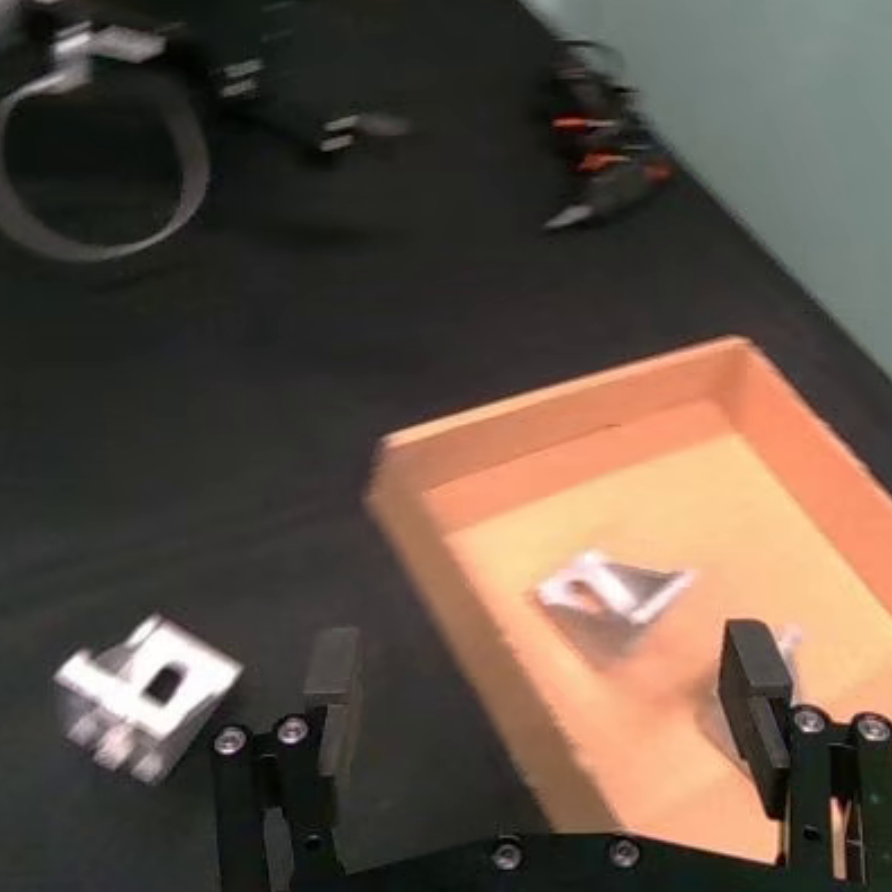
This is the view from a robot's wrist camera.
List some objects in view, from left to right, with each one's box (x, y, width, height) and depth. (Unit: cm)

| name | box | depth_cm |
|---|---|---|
| silver metal bracket | [54, 616, 190, 168] | 23.9 |
| silver metal bracket | [535, 551, 161, 113] | 34.4 |

